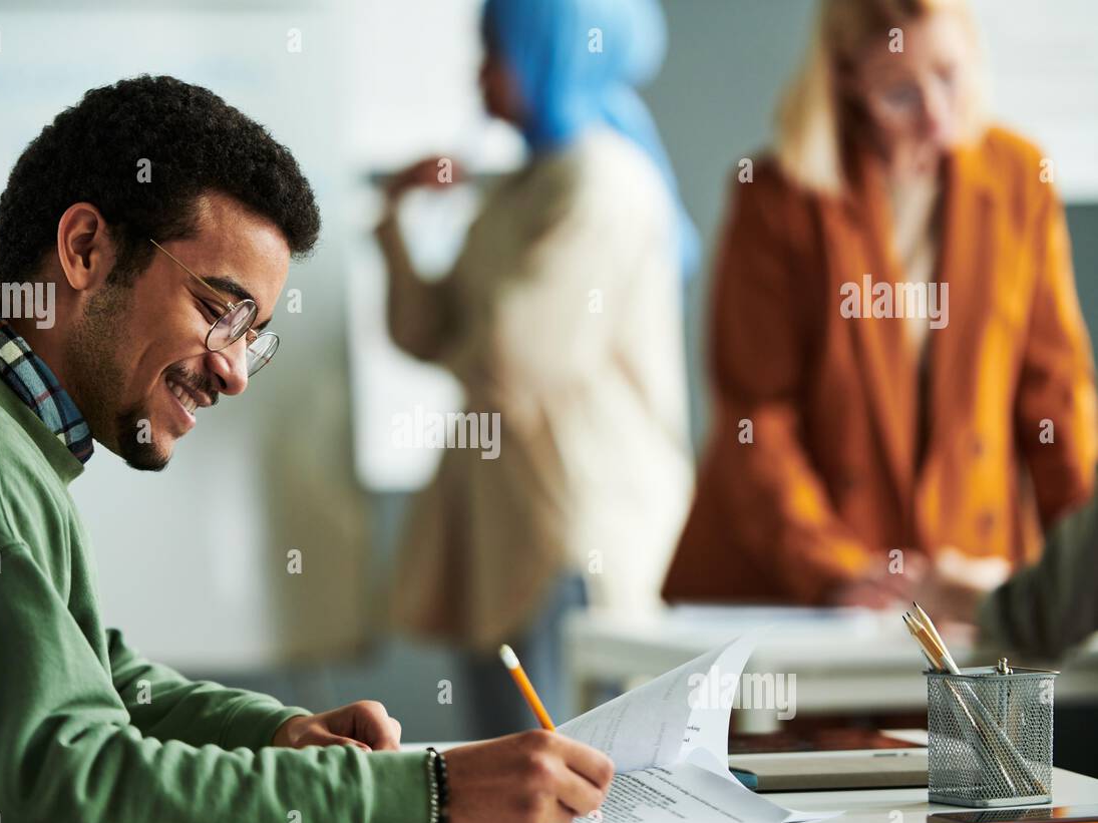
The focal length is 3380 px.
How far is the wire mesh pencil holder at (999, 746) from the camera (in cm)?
254.4
